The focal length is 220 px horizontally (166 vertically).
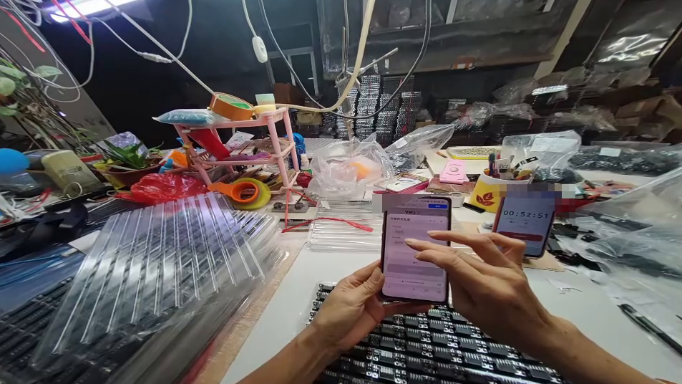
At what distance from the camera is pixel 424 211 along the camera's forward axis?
10.82 inches

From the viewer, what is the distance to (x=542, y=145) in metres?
0.75

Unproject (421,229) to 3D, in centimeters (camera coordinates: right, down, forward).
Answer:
(9.3, 6.0, 27.1)

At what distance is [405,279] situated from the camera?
0.854 ft

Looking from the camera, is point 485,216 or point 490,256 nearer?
point 490,256

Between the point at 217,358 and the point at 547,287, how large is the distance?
525 millimetres

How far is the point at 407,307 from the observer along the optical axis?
258mm

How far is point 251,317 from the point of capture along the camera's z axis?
32.9 centimetres

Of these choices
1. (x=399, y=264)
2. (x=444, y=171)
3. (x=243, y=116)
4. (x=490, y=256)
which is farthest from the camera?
(x=444, y=171)

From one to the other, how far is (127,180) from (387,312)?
0.96m

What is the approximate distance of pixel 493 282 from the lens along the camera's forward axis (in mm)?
177

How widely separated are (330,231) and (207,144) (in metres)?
0.46

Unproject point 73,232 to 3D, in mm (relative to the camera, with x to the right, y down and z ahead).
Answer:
(-624, 125, 453)

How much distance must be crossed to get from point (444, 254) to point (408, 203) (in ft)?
0.31

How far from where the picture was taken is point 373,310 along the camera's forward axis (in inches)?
10.13

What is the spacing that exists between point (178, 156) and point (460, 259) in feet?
2.97

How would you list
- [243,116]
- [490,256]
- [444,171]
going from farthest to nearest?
[444,171]
[243,116]
[490,256]

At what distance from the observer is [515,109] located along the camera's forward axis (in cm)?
250.7

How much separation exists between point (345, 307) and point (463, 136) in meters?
2.98

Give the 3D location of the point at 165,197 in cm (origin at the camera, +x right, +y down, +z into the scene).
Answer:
(-52.9, 2.1, 62.3)

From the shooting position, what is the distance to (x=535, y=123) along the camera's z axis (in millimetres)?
2423
